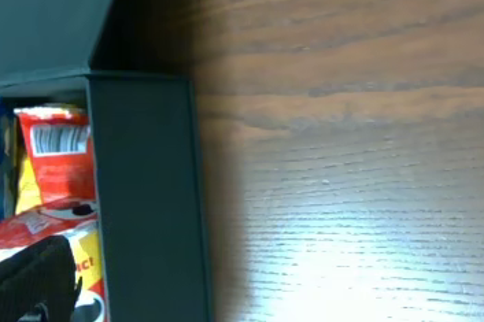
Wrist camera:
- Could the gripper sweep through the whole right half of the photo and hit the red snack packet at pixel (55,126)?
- no
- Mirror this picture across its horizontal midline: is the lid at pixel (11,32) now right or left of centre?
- left
